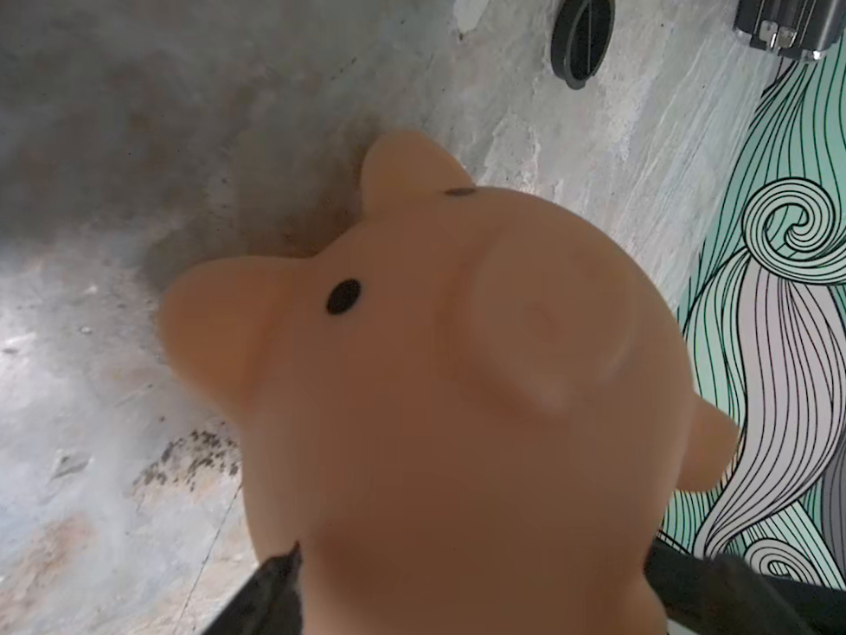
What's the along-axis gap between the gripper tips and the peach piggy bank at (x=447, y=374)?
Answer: Around 17 millimeters to go.
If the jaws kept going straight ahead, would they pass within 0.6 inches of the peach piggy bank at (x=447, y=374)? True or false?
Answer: false
